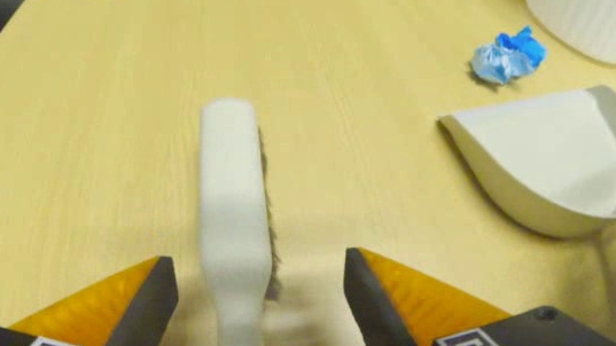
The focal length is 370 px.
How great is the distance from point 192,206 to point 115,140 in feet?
0.317

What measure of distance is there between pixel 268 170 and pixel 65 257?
165 millimetres

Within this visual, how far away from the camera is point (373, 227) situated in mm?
245

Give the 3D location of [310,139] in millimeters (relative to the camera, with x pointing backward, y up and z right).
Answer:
(-280, 29, 2)

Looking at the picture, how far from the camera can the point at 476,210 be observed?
0.827 feet

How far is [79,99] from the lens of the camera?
0.940 ft

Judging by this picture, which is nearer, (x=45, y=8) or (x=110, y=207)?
(x=110, y=207)

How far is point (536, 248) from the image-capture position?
0.768ft

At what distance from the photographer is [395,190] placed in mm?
260

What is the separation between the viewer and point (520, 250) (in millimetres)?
234

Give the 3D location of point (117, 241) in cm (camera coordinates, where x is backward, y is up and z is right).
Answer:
(-22.5, -5.9, -12.6)

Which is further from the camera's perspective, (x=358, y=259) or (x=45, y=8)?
(x=45, y=8)

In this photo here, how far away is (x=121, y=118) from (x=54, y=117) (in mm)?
71

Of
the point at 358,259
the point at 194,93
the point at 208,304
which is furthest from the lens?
the point at 194,93

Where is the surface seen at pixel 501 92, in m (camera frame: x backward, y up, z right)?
(-0.315, 0.076, 0.191)

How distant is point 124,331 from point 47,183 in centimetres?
21.7

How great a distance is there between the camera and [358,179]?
0.264 meters

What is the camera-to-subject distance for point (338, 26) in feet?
1.161

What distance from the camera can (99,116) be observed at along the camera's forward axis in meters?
0.278

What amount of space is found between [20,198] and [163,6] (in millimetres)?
298

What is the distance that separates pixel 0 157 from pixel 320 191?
0.281 metres

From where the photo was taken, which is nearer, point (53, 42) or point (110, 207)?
point (110, 207)

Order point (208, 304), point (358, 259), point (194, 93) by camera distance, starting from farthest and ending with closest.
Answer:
point (194, 93), point (208, 304), point (358, 259)
